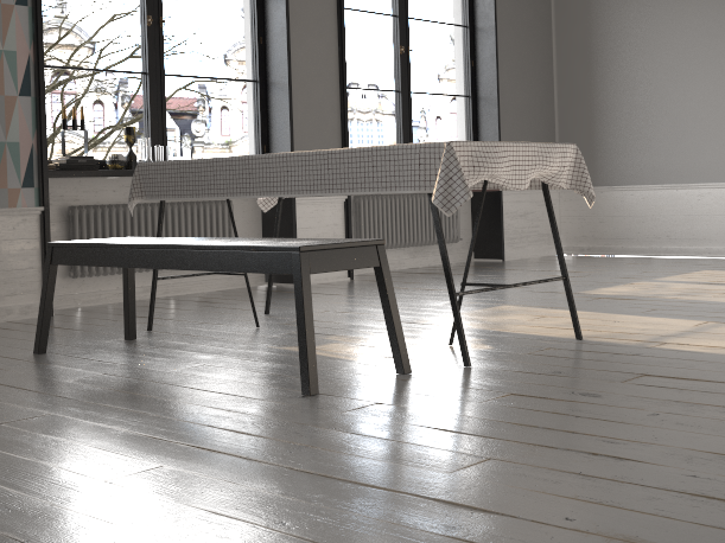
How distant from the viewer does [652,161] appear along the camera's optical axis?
28.4 feet

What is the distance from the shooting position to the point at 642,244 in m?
8.78

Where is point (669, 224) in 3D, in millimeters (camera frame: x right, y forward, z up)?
(2550, 8582, 387)

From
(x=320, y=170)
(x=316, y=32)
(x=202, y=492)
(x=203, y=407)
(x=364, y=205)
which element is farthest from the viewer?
(x=364, y=205)

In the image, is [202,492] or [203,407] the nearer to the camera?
[202,492]

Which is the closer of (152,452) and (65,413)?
(152,452)

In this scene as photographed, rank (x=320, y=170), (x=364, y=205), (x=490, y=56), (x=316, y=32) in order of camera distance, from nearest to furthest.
1. (x=320, y=170)
2. (x=316, y=32)
3. (x=364, y=205)
4. (x=490, y=56)

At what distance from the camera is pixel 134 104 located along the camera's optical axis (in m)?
42.2

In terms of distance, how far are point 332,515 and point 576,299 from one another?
3.79m

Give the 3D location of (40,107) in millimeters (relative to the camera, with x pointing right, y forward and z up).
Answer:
(-1734, 5728, 891)

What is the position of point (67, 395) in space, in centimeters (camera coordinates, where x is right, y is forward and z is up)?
(-94, 345, -39)

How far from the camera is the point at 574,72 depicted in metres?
9.11

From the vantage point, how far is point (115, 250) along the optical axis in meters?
4.01

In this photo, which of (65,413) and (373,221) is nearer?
(65,413)

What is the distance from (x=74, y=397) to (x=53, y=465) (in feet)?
2.87

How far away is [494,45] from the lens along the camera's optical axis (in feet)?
28.2

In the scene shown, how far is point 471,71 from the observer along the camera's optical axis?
28.6 ft

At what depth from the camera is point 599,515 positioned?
197 centimetres

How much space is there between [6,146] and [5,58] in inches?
18.3

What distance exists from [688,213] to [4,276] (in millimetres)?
5369

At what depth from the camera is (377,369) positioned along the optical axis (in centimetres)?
369

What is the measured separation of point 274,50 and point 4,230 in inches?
90.1

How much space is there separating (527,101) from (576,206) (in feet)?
3.43
